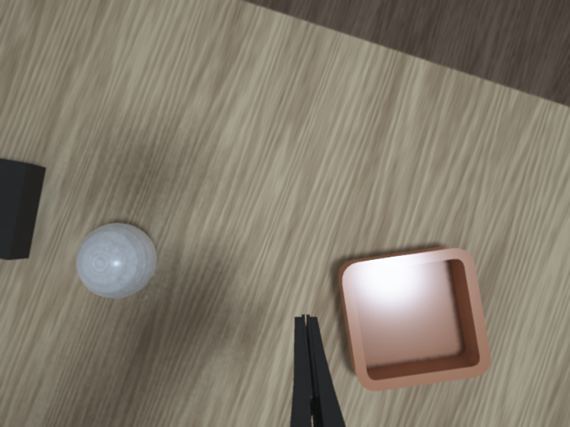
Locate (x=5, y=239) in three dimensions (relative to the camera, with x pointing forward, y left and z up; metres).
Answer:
(0.311, 0.212, -0.020)

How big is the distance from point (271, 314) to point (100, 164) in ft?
0.61

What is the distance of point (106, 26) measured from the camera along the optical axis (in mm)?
342

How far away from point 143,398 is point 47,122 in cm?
23.8

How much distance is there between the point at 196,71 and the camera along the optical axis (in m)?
0.34

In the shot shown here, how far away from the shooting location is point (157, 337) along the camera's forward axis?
1.081ft

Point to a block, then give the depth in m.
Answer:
[18, 206], 0.312 m

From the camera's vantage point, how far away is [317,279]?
0.33 meters

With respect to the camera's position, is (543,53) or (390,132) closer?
(390,132)

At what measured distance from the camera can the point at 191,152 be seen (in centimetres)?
33.5

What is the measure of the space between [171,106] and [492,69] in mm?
1165

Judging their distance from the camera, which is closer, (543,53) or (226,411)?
(226,411)

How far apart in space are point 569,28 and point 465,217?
1243mm

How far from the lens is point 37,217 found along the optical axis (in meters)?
0.34

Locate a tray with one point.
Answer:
(414, 318)

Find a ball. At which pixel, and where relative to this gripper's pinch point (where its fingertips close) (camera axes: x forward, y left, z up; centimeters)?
(115, 260), offset (13.9, 12.2, 0.7)

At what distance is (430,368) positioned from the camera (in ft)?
0.99

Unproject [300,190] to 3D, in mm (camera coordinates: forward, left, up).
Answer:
(332, -12, 18)

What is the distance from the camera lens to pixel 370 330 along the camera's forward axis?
322 mm
